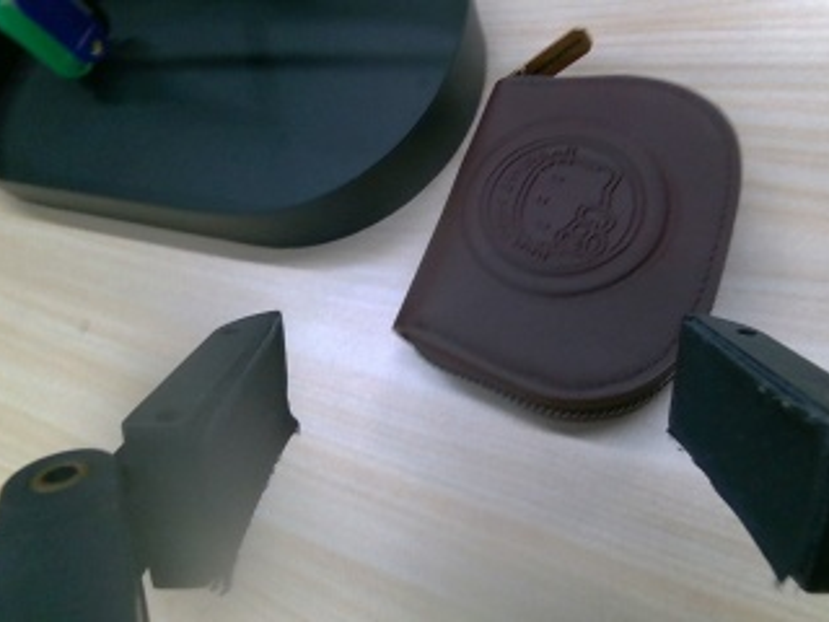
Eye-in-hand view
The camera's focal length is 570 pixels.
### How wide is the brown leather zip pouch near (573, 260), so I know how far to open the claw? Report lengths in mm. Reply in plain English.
For the brown leather zip pouch near (573, 260), the width is 83 mm.

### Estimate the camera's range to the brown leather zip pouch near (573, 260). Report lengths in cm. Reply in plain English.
The z-distance from the camera to the brown leather zip pouch near (573, 260) is 16.2 cm.

